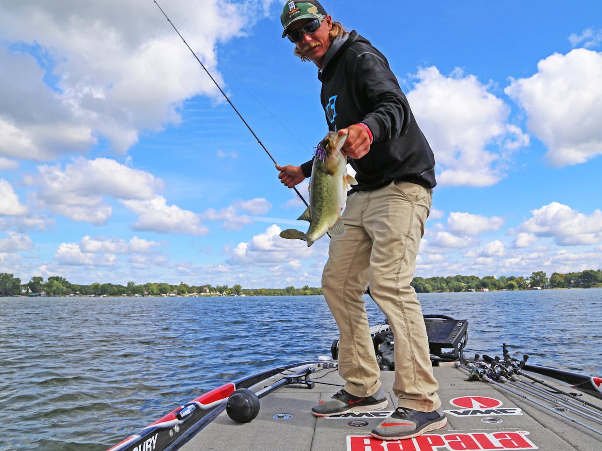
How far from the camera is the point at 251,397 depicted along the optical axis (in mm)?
3127

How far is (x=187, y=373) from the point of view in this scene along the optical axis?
1014 centimetres

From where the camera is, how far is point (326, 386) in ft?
14.0

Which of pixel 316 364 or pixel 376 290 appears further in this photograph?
pixel 316 364

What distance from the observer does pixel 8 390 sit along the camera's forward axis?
892 cm

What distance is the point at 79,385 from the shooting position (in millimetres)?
9015

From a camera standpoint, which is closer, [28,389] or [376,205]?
[376,205]

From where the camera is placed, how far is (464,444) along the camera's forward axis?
253 cm

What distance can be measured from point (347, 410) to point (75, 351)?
1343cm

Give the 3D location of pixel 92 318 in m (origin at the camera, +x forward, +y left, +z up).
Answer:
(33.89, 15.80, -7.12)

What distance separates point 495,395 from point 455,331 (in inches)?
85.7

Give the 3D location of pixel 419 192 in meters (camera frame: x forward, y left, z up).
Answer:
(3.08, -0.85, 0.24)

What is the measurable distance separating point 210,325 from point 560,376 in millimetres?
24363

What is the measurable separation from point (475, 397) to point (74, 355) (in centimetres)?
1285

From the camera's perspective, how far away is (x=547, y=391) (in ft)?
12.2

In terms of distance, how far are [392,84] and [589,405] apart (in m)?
2.80

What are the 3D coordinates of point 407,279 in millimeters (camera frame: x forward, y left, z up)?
(2979, -732, -373)

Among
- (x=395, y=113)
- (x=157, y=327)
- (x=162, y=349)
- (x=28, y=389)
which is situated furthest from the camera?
(x=157, y=327)

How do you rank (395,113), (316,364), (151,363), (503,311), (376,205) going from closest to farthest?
1. (395,113)
2. (376,205)
3. (316,364)
4. (151,363)
5. (503,311)

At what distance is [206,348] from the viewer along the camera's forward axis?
14.9 meters

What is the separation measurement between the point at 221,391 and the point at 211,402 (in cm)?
20

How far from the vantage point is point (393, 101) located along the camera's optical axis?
108 inches

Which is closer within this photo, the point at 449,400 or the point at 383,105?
the point at 383,105
